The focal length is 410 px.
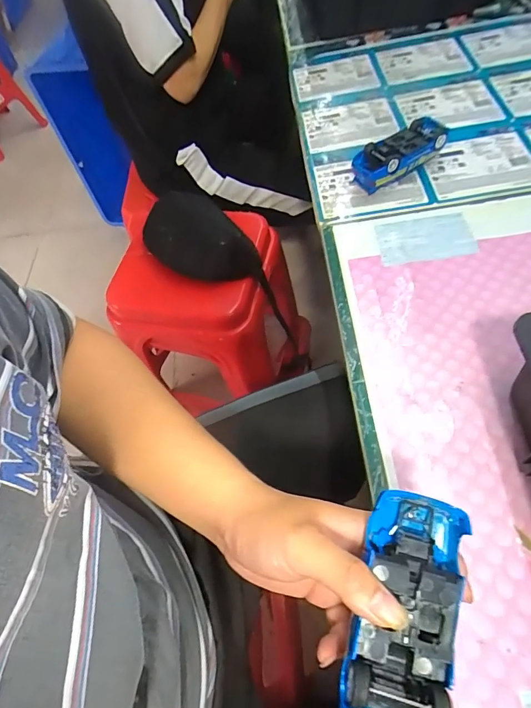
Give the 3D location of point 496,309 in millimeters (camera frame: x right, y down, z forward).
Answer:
(252, -48, 452)

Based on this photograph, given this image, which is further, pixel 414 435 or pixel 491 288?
pixel 491 288

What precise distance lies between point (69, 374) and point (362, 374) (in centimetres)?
27.2

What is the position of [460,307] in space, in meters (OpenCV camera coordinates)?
(0.215, -0.051, 0.458)

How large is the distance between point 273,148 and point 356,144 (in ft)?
1.92

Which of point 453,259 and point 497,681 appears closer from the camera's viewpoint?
point 497,681

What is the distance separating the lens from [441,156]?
589mm

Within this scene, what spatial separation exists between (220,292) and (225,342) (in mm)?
94

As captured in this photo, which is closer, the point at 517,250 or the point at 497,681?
the point at 497,681

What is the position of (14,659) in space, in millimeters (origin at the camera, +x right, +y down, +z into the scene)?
(-121, 147, 200)

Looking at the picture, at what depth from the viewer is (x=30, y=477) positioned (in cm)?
21.5

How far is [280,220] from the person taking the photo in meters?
1.09

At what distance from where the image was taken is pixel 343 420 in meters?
0.50

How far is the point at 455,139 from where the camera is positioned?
628 mm

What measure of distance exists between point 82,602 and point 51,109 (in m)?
1.70

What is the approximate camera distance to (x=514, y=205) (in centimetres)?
54.1

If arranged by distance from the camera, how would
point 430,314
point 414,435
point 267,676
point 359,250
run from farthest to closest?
point 267,676 > point 359,250 > point 430,314 > point 414,435

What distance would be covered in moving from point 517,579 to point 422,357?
0.671 ft

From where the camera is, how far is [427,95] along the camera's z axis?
69.9 centimetres

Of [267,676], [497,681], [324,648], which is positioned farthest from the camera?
[267,676]

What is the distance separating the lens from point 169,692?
0.901ft

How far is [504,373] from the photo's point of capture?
40.7 centimetres

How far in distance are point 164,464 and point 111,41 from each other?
90.5 centimetres
